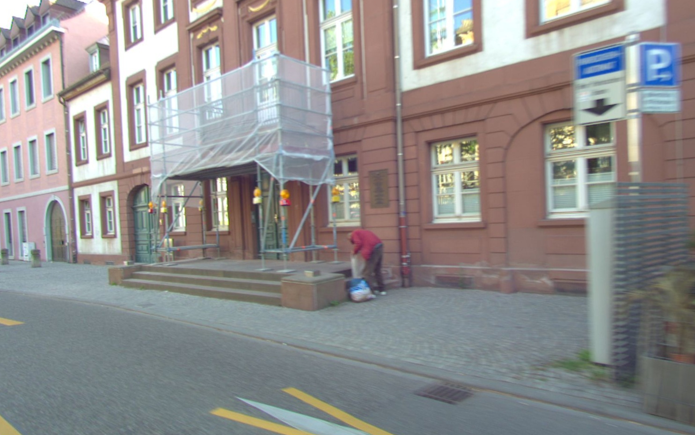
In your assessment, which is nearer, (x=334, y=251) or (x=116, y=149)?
(x=334, y=251)

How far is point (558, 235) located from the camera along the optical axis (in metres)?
8.08

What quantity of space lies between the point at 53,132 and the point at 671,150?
2627 cm

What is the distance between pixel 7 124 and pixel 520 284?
3139cm

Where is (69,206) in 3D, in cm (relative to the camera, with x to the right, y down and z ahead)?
(-1350, -51, 2310)

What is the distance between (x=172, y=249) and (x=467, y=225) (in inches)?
344

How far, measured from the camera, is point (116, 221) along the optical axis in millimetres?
19852

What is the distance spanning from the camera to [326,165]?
1161cm

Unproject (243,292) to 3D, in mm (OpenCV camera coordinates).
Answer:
(-2141, 1499, 9640)

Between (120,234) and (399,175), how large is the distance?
47.3ft

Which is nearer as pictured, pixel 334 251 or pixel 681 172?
pixel 681 172

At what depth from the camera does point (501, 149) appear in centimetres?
871

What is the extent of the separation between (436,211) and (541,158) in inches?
96.5

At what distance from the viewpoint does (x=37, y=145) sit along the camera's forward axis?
83.2 ft

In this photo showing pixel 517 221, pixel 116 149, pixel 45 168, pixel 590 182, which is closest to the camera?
pixel 590 182

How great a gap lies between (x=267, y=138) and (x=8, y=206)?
982 inches

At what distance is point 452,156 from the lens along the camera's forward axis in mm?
10168

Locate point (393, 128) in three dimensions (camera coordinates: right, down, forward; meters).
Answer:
(1.00, -1.86, 10.09)

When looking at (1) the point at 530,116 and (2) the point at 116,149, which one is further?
(2) the point at 116,149

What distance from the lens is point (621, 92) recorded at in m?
4.61

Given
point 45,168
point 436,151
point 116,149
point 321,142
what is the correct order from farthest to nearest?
point 45,168
point 116,149
point 321,142
point 436,151

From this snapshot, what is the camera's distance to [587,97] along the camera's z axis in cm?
478

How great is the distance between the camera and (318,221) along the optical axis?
11630 mm
